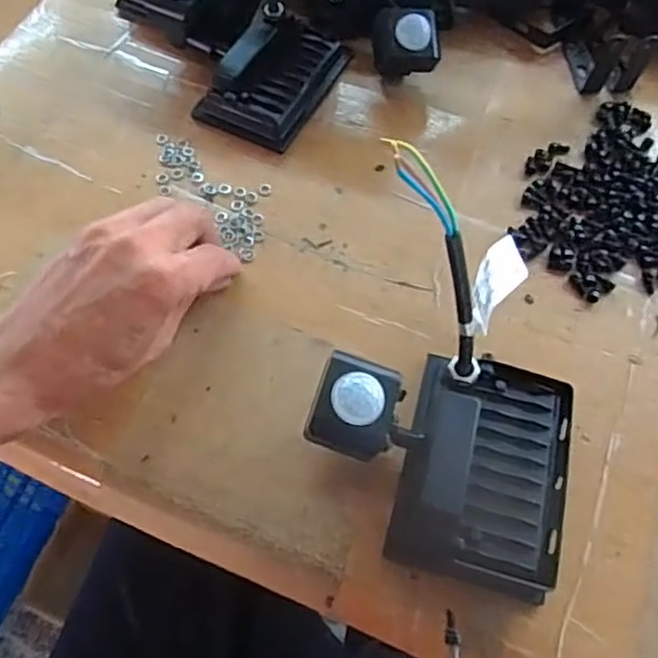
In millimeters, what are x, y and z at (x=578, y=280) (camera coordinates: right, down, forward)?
(146, -29, 387)

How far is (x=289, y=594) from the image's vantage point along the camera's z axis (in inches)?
12.51

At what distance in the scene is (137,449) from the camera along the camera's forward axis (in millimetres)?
339

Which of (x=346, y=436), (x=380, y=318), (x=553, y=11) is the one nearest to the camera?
(x=346, y=436)

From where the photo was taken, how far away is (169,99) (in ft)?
1.494

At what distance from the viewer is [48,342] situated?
29.2 cm

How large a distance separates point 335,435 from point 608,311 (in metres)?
0.190

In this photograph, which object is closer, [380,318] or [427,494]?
[427,494]

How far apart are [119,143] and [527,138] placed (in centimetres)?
27.8

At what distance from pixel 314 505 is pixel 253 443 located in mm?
45

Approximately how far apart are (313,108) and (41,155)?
0.189m

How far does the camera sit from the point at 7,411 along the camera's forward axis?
290 mm

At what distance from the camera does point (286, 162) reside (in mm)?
433

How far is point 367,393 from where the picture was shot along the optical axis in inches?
11.38

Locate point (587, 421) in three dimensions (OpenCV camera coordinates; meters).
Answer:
(0.135, 0.048, 0.351)

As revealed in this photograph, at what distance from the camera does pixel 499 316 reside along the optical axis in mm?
378

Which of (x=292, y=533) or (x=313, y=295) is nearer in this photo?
(x=292, y=533)

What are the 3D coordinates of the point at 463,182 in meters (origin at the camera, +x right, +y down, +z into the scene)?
(0.088, -0.096, 0.425)

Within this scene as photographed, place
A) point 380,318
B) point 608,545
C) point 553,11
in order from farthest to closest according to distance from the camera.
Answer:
point 553,11, point 380,318, point 608,545

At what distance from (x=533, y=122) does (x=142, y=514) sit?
351 mm

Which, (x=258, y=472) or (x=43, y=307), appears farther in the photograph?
(x=258, y=472)

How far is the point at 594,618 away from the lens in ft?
1.009
